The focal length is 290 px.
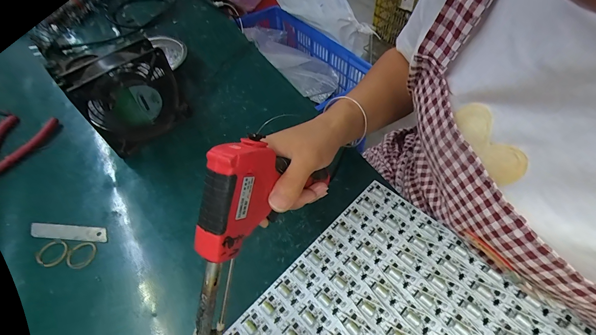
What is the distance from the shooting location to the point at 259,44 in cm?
110.3

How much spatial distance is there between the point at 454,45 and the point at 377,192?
185mm

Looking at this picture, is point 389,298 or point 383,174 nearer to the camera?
point 389,298

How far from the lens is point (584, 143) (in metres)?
0.164

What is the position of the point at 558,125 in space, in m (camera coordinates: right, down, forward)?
(0.154, -0.025, 0.173)

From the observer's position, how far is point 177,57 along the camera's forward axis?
1.740 ft

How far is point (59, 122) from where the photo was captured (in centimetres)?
46.3

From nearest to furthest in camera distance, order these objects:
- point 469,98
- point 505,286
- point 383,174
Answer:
point 469,98
point 505,286
point 383,174

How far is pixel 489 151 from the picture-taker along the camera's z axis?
0.697 ft

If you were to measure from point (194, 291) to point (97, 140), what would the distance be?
10.92 inches

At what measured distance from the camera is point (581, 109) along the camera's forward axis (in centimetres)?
16.1

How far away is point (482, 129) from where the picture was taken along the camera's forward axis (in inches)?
8.39

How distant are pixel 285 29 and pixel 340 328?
1265 mm

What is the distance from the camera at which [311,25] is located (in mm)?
1166

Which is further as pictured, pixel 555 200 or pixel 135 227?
pixel 135 227

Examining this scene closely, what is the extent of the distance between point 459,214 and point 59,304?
1.313ft

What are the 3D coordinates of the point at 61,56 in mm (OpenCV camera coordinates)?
(-489, -229, 604)

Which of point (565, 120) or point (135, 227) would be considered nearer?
point (565, 120)

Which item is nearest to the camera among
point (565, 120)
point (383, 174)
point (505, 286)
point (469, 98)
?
point (565, 120)

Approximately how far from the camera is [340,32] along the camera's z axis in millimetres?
1062

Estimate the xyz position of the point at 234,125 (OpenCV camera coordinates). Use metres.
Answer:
(-0.095, -0.063, 0.437)

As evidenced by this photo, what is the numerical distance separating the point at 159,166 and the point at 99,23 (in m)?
0.435

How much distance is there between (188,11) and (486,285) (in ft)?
2.400
